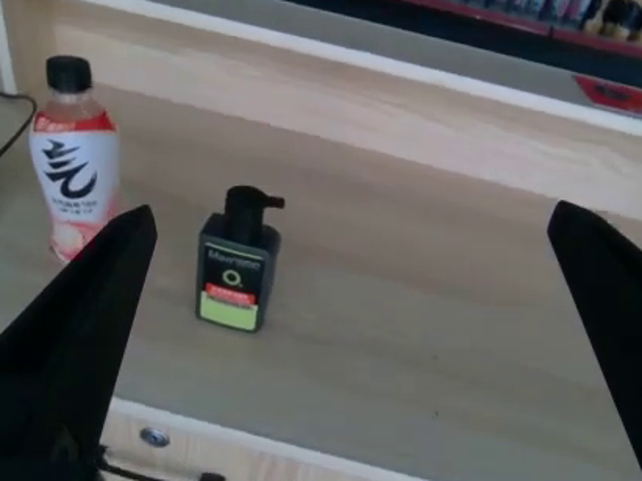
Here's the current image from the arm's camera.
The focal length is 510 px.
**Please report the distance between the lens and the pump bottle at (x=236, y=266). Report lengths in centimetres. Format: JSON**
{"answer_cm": 42.3}

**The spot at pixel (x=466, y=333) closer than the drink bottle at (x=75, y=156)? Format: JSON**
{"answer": false}

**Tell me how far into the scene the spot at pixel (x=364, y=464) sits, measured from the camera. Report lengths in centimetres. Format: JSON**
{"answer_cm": 40.4}

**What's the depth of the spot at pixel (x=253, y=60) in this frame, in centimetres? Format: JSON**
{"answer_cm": 73.5}

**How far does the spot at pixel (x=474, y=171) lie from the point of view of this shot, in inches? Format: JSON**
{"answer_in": 31.0}

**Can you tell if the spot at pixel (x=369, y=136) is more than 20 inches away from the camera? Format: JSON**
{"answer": true}

